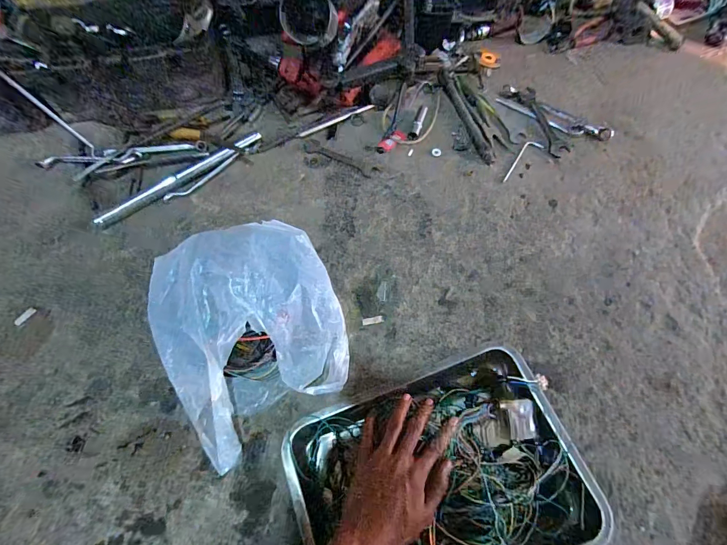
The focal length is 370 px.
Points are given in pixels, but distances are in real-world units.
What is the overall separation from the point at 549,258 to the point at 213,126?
26.72 inches

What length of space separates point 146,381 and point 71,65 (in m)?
0.595

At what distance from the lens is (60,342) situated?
1.967ft

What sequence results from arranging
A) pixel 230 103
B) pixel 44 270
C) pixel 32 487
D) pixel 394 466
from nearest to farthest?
pixel 394 466, pixel 32 487, pixel 44 270, pixel 230 103

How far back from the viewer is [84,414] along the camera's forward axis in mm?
552

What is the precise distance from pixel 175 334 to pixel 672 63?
110.6 centimetres

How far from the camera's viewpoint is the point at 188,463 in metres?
0.521

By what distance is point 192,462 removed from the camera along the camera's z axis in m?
0.521

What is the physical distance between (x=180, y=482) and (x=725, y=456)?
747 mm

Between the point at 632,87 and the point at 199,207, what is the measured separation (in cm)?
91.5

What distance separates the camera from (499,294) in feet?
2.016

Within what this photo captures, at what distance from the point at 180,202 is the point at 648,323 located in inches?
32.18

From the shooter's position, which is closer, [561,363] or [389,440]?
[389,440]

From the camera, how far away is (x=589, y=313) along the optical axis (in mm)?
598

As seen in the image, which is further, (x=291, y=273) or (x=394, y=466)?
(x=291, y=273)

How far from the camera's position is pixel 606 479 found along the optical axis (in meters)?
0.499

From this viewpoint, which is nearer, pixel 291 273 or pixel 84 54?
pixel 291 273

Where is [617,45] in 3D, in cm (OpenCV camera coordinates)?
(56.2, -50.3, 82.5)

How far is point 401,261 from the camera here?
0.638 metres

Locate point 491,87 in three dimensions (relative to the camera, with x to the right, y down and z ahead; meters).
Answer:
(0.268, -0.389, 0.783)

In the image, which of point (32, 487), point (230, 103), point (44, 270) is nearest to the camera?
point (32, 487)

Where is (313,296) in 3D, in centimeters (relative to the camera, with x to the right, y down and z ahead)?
(-7.1, 3.5, 53.2)

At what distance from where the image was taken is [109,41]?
64.3cm
